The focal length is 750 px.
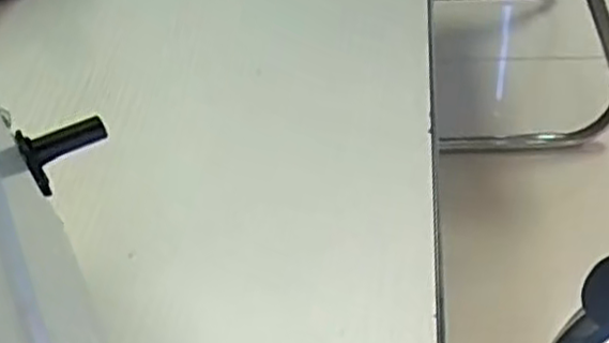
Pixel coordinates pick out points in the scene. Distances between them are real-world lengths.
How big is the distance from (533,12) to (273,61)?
1.54m

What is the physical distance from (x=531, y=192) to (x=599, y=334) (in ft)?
3.29

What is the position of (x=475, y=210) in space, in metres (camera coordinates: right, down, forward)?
(0.330, 0.075, 1.432)

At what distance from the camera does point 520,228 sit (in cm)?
145.4

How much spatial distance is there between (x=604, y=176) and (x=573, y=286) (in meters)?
0.25

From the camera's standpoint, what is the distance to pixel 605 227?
1502mm

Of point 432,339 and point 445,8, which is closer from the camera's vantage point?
point 432,339

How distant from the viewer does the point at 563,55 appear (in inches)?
59.87

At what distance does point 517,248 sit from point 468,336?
0.698 feet

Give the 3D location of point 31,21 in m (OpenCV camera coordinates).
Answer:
(-0.162, -0.089, 0.448)

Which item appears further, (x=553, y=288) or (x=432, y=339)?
(x=553, y=288)

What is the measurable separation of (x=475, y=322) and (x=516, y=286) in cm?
11.1

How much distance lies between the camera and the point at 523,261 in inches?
58.36

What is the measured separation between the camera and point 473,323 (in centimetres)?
153.0

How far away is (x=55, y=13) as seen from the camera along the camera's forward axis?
1.500 ft

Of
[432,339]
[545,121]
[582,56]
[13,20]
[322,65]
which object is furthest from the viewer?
[545,121]

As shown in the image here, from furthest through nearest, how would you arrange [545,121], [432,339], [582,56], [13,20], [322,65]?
[545,121]
[582,56]
[13,20]
[322,65]
[432,339]

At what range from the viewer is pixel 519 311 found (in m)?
1.52

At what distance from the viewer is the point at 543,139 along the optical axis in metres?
1.35

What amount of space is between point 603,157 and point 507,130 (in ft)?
1.30

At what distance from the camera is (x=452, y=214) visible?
4.730 ft

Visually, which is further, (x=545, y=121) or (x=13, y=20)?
(x=545, y=121)

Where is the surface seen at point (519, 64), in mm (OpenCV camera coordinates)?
(457, -226, 1570)
